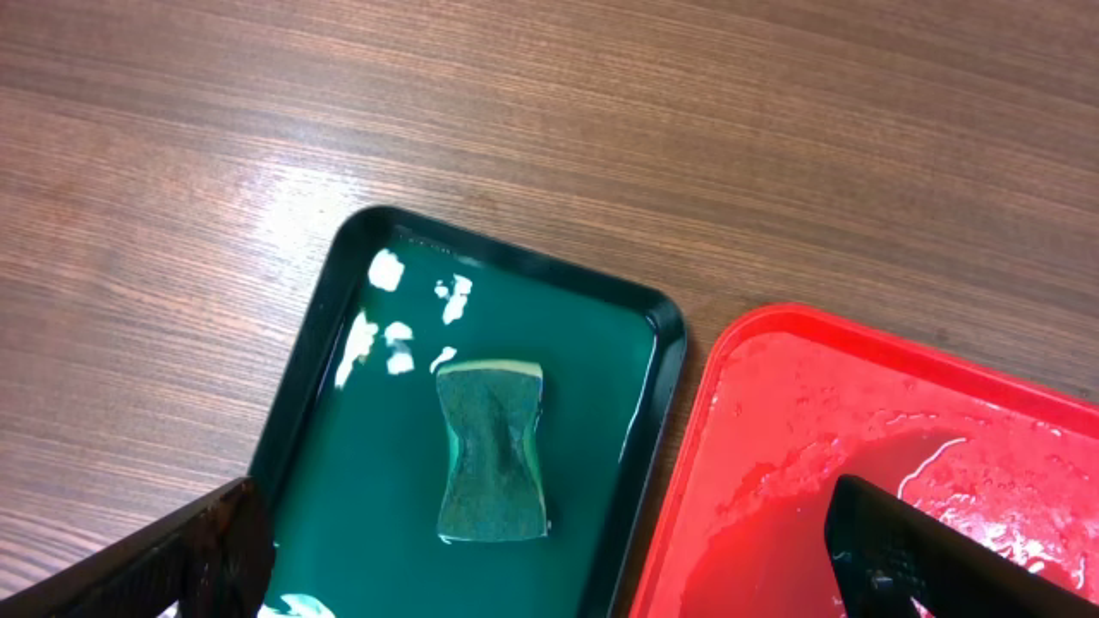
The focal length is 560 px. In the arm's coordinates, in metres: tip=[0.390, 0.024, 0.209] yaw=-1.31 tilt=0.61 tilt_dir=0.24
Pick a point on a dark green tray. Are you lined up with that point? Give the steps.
Dark green tray: at (349, 464)
Spot straight below the gripper: (541, 432)
Error right in the image ~ -0.105 m
Error up in the image ~ -0.018 m
Image right, in the arm's axes = (cos(yaw), sin(yaw)) = (cos(-1.31), sin(-1.31)) = (0.258, -0.966)
Image up, in the arm's axes = (-sin(yaw), cos(yaw)) = (0.966, 0.258)
Move = error right * image right + error up * image up = -0.105 * (0.258, -0.966) + (-0.018) * (0.966, 0.258) = (-0.044, 0.097) m
Target = tip + move = (0.390, 0.024) + (-0.044, 0.097) = (0.346, 0.121) m
Length of the move = sqrt((-0.044)**2 + 0.097**2) = 0.107 m
Lined up (within 0.02 m)? 0.107 >= 0.02, so no
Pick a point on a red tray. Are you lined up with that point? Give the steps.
Red tray: at (830, 400)
Spot straight below the gripper: (541, 432)
Error right in the image ~ 0.164 m
Error up in the image ~ 0.018 m
Image right, in the arm's axes = (cos(yaw), sin(yaw)) = (cos(-1.31), sin(-1.31)) = (0.258, -0.966)
Image up, in the arm's axes = (-sin(yaw), cos(yaw)) = (0.966, 0.258)
Move = error right * image right + error up * image up = 0.164 * (0.258, -0.966) + 0.018 * (0.966, 0.258) = (0.060, -0.154) m
Target = tip + move = (0.390, 0.024) + (0.060, -0.154) = (0.450, -0.130) m
Length of the move = sqrt(0.060**2 + (-0.154)**2) = 0.165 m
Lined up (within 0.02 m)? 0.165 >= 0.02, so no
